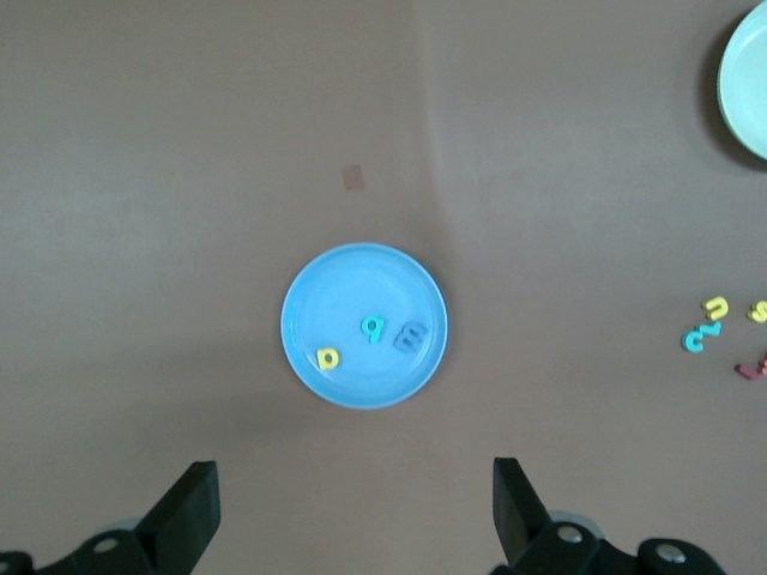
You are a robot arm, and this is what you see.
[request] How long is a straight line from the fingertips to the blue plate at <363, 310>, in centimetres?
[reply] 40.6 centimetres
